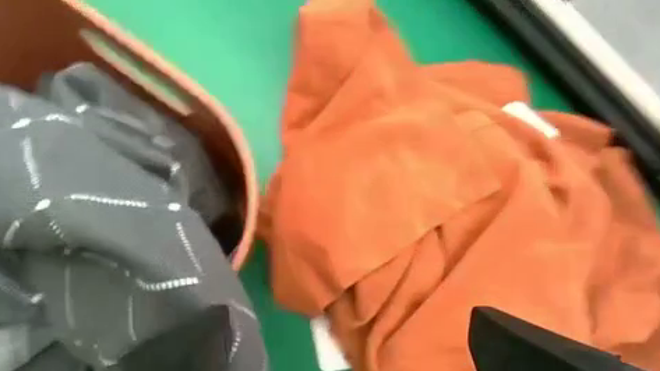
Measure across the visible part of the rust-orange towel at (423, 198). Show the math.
Actual size ≈ 23.7 cm
Edge pixels: (271, 180), (659, 228)
Size in the image = sqrt((659 - 271)^2 + (228 - 180)^2) = 391 px
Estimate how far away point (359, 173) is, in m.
0.245
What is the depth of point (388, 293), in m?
0.247
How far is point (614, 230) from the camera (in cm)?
26.9
